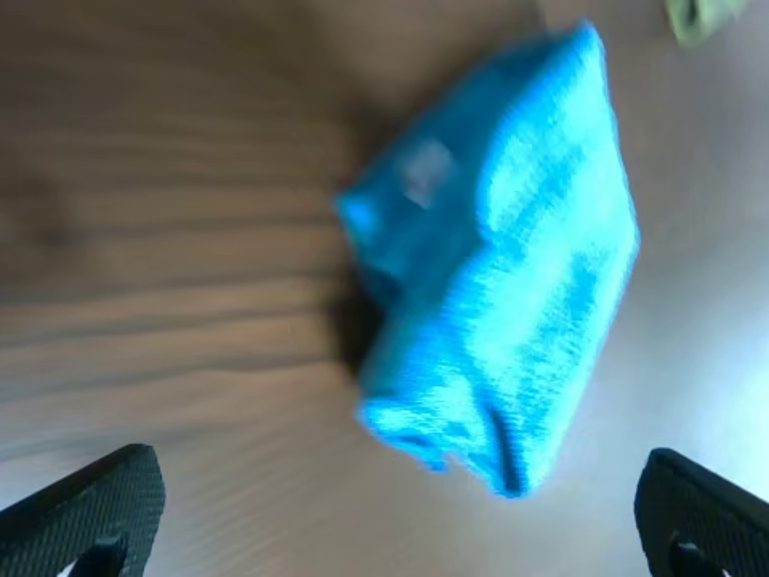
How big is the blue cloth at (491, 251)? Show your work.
Real size ≈ 16.3 cm
Endpoints: (473, 72), (516, 495)
Apparent size = √((516 − 473)² + (495 − 72)²) = 425 px
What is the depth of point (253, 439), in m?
0.166
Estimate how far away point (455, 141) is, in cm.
18.9
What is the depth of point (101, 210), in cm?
12.9
